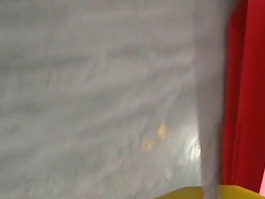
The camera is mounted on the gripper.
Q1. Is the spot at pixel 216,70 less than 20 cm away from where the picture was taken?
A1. Yes.

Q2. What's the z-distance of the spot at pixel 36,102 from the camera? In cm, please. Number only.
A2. 12.7

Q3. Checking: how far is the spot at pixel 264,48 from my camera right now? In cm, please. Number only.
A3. 14.5

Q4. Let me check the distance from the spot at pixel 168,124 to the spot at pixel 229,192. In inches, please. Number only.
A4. 2.6

